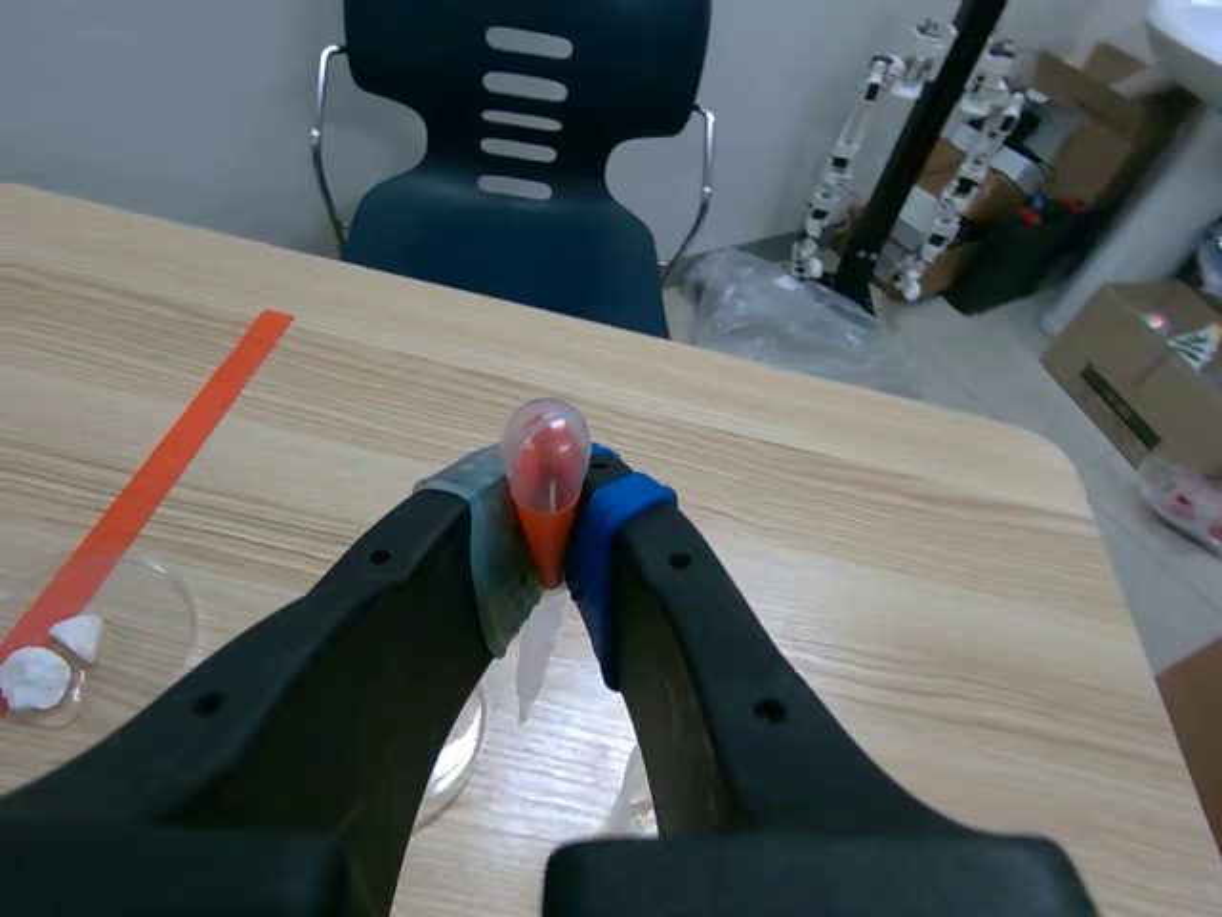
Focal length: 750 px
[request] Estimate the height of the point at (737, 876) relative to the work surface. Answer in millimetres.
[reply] It's 277 millimeters up.
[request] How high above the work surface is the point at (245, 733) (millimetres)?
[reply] It's 261 millimeters up.
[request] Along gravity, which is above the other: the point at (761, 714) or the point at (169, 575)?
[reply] The point at (761, 714) is higher.
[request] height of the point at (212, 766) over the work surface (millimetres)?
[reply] Its height is 262 millimeters.
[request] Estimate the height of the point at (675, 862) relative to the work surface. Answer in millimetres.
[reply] It's 276 millimeters up.
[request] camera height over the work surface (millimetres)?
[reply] The camera is at 326 millimeters.
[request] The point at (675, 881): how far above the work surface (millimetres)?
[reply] It's 276 millimeters up.
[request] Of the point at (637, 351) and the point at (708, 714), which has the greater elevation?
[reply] It's the point at (708, 714).
